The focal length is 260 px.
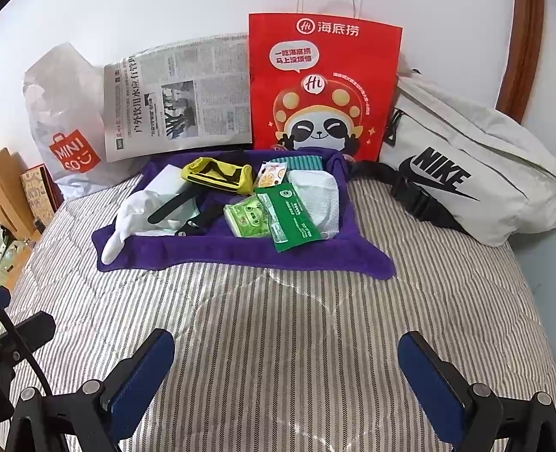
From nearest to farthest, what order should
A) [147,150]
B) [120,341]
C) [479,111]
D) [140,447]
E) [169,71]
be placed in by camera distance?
[140,447], [120,341], [479,111], [169,71], [147,150]

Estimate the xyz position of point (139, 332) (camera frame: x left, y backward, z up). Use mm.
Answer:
(161, -252, -117)

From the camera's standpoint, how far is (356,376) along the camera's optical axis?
21.7cm

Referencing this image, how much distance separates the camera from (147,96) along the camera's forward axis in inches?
15.21

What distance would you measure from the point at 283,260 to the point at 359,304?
0.101 meters

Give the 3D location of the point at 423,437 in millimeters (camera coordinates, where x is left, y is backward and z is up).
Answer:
(-140, -160, -197)

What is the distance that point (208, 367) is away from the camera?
0.227 metres

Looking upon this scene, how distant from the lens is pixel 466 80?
1.318 feet

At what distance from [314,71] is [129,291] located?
0.412 meters

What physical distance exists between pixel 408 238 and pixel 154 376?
0.360m

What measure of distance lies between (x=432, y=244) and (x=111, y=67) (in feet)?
2.019

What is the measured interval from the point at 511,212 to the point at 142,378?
1.453ft

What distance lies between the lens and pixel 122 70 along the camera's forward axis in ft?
1.145

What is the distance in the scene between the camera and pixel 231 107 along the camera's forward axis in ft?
1.338

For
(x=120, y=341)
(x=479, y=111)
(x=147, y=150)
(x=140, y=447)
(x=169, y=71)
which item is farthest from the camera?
(x=147, y=150)

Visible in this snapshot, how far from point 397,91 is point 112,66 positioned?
1.624ft

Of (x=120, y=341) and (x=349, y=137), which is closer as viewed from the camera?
(x=120, y=341)

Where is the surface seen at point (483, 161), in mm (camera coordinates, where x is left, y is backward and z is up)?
(-300, -292, 105)

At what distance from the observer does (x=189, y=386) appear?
0.211 metres

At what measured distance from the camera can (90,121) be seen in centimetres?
33.9

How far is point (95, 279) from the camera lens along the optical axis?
0.996ft

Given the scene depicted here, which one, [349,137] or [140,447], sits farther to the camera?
[349,137]

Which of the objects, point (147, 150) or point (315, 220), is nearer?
point (315, 220)
